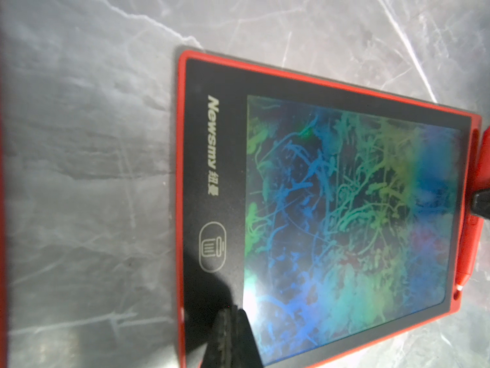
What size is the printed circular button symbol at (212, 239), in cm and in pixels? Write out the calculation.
Physical size ≈ 2.1 cm
Endpoints: (212, 221), (212, 272)
Size in the image = 272 − 221 = 51 px
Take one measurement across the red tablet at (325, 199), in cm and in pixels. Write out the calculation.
Physical size ≈ 14.5 cm
Endpoints: (321, 363), (329, 80)
Size in the image = √((329 − 321)² + (363 − 80)²) = 283 px
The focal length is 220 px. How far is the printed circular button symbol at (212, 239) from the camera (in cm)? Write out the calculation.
Distance = focal length × physical size / size in the image = 220 × 2.1 / 51 = 9.1 cm
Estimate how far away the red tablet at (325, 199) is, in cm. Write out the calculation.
Distance = focal length × physical size / size in the image = 220 × 14.5 / 283 = 11.3 cm
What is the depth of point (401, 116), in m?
0.13
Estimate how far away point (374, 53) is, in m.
0.12
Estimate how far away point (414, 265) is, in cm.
14.9
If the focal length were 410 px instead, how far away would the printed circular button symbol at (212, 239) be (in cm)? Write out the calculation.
Distance = focal length × physical size / size in the image = 410 × 2.1 / 51 = 16.9 cm
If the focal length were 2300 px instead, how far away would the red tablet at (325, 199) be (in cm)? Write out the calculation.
Distance = focal length × physical size / size in the image = 2300 × 14.5 / 283 = 117.8 cm
